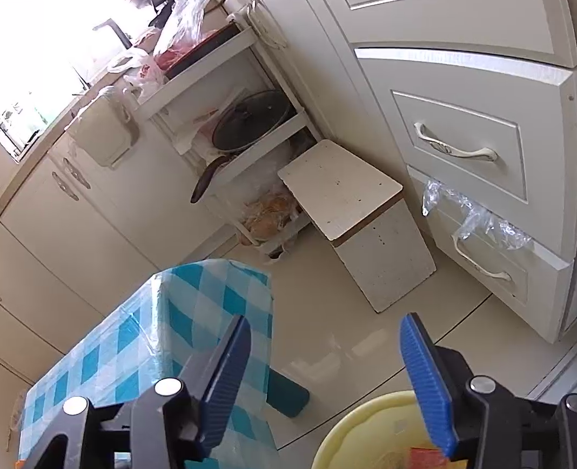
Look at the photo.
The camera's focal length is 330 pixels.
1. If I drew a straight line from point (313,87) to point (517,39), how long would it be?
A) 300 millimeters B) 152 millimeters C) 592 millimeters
C
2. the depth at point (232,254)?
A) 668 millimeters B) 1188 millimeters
B
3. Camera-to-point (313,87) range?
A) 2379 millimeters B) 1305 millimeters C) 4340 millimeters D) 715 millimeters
D
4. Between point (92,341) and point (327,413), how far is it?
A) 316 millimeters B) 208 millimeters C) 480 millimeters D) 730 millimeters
C
